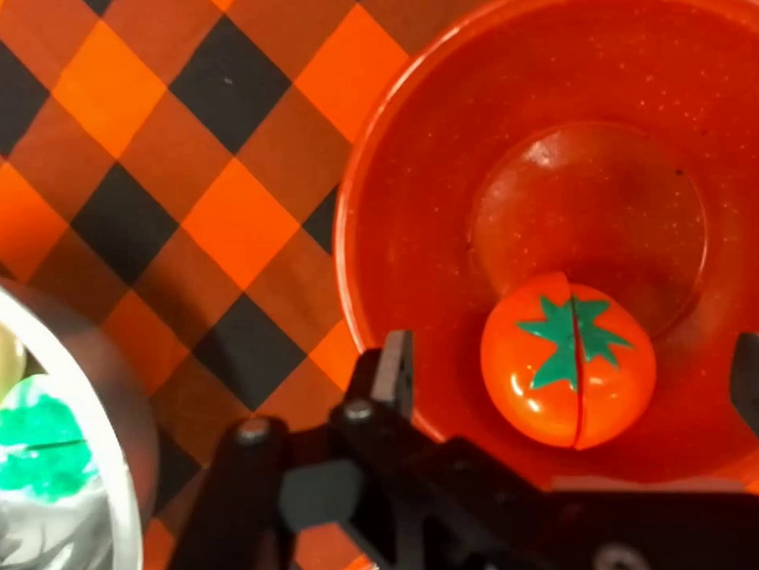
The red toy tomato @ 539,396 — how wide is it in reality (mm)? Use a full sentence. The real width of the red toy tomato @ 539,396 is roughly 60 mm.
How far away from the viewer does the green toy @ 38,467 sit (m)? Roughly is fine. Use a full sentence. From where the picture was taken, the green toy @ 38,467 is about 0.24 m away.
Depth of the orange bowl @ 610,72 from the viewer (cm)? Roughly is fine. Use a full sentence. Looking through the camera, the orange bowl @ 610,72 is about 20 cm away.
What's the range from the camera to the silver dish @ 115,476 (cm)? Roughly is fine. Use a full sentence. In this image, the depth of the silver dish @ 115,476 is roughly 19 cm.
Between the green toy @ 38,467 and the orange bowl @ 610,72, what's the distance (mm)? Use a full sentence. The distance separating the green toy @ 38,467 and the orange bowl @ 610,72 is roughly 270 mm.
